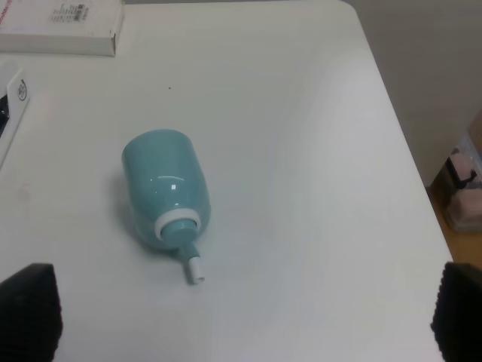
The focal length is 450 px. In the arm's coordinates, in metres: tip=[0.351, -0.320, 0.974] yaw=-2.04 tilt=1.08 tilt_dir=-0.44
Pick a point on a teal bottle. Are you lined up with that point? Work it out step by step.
Teal bottle: at (166, 192)
Spot straight below the gripper: below the image
Offset right in the image ≈ -0.067 m
Offset up in the image ≈ 0.159 m
Image right, in the arm's axes = (cos(yaw), sin(yaw)) = (cos(-2.04), sin(-2.04)) = (-0.452, -0.892)
Image up, in the arm's axes = (-sin(yaw), cos(yaw)) = (0.892, -0.452)
Move = offset right × image right + offset up × image up = -0.067 × (-0.452, -0.892) + 0.159 × (0.892, -0.452) = (0.172, -0.012) m
Target = tip + move = (0.351, -0.320) + (0.172, -0.012) = (0.523, -0.332) m
Length of the move = √(0.172² + (-0.012)²) = 0.172 m
Lined up (within 0.02 m)? 0.172 ≥ 0.02, so no
